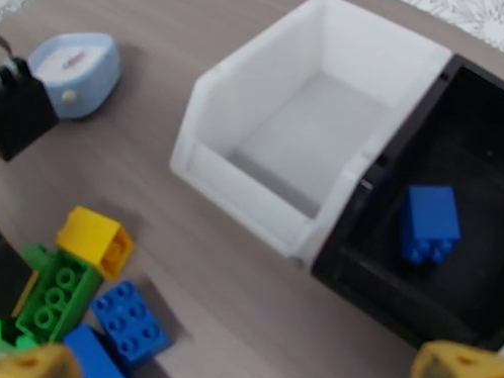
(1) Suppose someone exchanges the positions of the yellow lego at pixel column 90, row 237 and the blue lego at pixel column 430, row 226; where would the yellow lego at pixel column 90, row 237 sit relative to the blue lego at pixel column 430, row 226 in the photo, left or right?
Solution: right
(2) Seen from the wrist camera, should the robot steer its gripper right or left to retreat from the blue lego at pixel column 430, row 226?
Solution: left
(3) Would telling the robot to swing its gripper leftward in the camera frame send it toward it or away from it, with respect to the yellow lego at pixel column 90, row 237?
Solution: toward it
